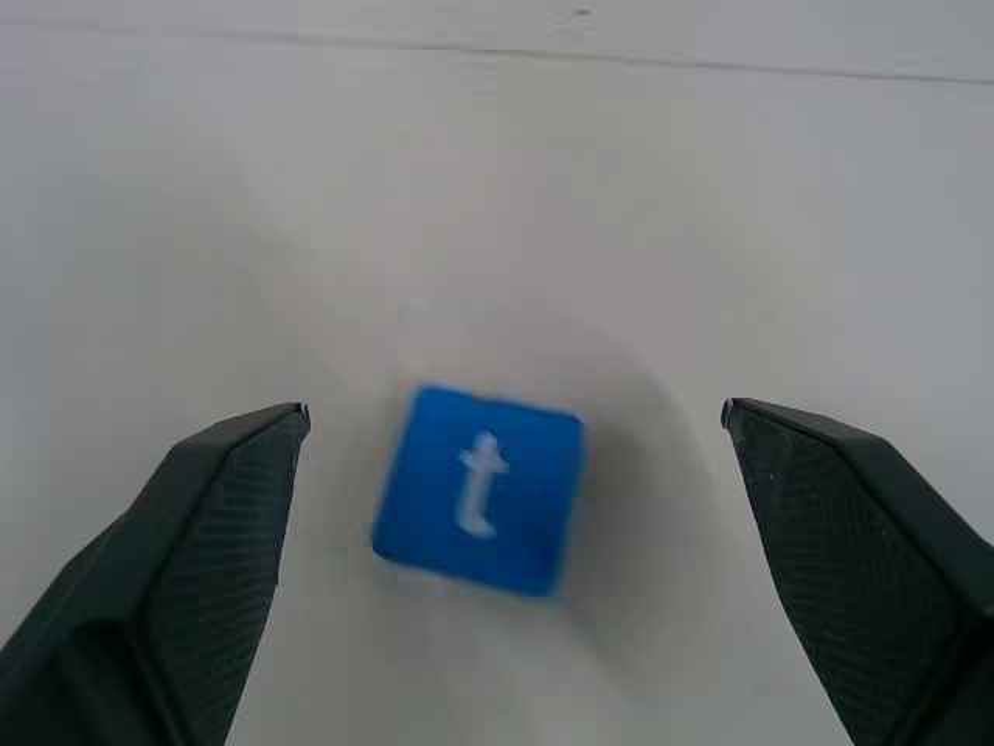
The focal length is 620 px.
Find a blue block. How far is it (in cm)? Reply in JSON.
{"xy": [482, 488], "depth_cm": 10.2}
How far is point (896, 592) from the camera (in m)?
0.061
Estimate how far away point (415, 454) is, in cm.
10.6
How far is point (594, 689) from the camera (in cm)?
9.4
